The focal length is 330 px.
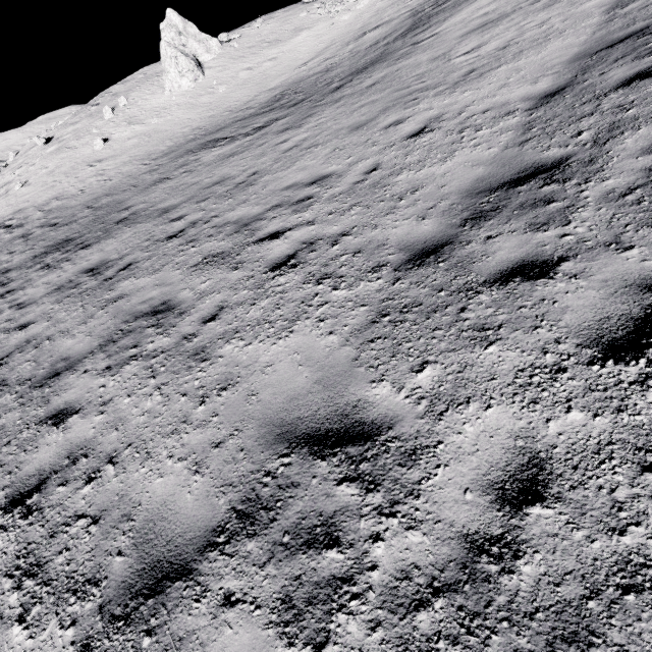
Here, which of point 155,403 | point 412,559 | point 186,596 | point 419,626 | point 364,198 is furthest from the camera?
point 364,198

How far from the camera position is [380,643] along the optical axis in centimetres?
183

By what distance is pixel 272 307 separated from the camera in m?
4.39

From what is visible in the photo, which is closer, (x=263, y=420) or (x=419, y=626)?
(x=419, y=626)

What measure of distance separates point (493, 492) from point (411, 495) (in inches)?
20.8

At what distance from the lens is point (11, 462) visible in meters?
3.97

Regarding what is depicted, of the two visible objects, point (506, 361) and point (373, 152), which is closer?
point (506, 361)

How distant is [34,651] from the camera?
2422 millimetres

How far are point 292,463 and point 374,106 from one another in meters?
9.59

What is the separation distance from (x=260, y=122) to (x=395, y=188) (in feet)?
34.9

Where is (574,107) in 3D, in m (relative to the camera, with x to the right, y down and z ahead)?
(3.70, -3.26, 4.86)

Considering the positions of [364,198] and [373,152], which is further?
[373,152]

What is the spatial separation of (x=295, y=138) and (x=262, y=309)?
766 cm

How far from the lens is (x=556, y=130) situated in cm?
464

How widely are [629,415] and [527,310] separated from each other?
106 cm

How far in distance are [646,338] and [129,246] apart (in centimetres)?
966

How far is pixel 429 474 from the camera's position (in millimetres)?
2316

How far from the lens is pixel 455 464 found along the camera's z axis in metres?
2.29

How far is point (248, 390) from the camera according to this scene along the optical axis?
3.51 m

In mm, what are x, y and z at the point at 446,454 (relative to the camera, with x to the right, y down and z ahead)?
(870, 929, 2350)

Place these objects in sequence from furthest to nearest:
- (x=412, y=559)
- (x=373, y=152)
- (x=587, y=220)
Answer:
(x=373, y=152) > (x=587, y=220) > (x=412, y=559)

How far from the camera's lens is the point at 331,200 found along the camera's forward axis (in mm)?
6059

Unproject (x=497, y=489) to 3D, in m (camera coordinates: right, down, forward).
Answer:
(1.11, 1.06, 2.10)
